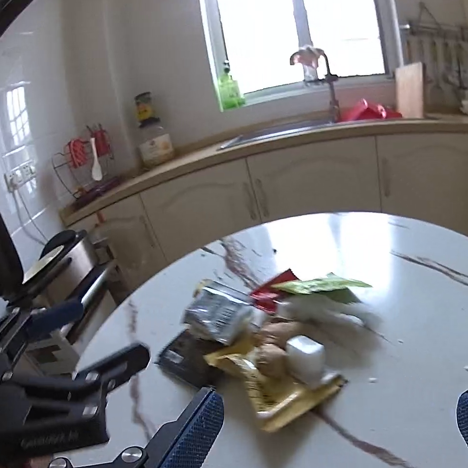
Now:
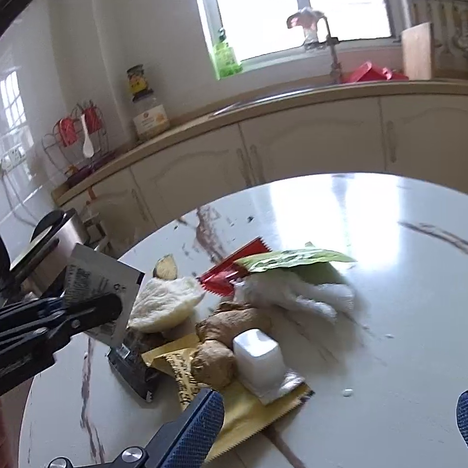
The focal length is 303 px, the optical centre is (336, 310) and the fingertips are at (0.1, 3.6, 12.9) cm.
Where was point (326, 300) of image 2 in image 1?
[355, 314]
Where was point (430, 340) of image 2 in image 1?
[430, 343]
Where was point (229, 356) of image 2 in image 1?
[284, 355]
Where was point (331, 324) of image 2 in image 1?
[357, 333]
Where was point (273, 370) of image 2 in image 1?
[318, 365]
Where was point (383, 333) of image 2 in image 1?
[396, 339]
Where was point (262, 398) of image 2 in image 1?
[310, 385]
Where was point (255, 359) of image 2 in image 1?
[306, 356]
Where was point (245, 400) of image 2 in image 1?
[297, 387]
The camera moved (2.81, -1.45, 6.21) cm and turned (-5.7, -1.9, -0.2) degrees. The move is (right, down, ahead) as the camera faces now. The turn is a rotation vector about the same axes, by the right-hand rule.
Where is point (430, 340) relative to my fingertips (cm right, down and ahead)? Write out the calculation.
Match in image 1: (430, 343)
Lens distortion: small
With the camera's turn undone = (430, 343) rotated by (5.7, 1.9, 0.2) degrees = (440, 313)
Parallax in y = 313 - 340 = -27 px
Pixels from centre = 313 - 310 = 3 px
Depth = (focal length * move down - pixels from centre * move ahead) / parallax = (303 * (-1.45) - 3 * 6.21) / (-27) = (-439.35 - 18.63) / (-27) = -457.98 / (-27) = 17.0 cm
Right of the camera: about 5.5 cm
Down from the camera: about 1.7 cm
From the fingertips = (right, down, depth) - fingertips = (5.5, 1.7, 17.0) - (0.1, 3.6, 12.9) = (5.4, -1.9, 4.1) cm
Between the fingers? no
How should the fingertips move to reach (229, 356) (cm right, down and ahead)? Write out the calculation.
Match in image 1: (284, 355)
Lens distortion: too large to triangulate
Depth by eye: about 15.8 cm
Right of the camera: about -5.9 cm
Down from the camera: about 2.5 cm
From the fingertips = (right, down, depth) - fingertips = (-5.9, 2.5, 15.8) - (0.1, 3.6, 12.9) = (-6.0, -1.1, 2.9) cm
Between the fingers? no
